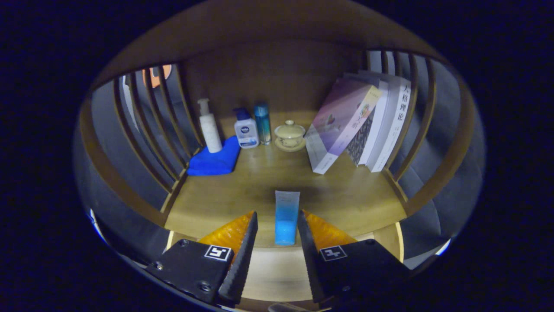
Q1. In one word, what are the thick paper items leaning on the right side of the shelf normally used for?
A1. Reading

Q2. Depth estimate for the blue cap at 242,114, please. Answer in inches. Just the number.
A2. 13.0

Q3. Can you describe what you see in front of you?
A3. I see a wooden shelf with slatted sides, holding pump bottles, a blue cloth, a small lidded pot and some leaning books. In front of them, a blue tube stands between the orange-lined fingers of my gripper.

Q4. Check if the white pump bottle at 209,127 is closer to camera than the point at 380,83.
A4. no

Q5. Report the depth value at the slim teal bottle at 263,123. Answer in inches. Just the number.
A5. 14.5

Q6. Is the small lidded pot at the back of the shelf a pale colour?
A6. Yes, the small lidded pot is a pale cream colour.

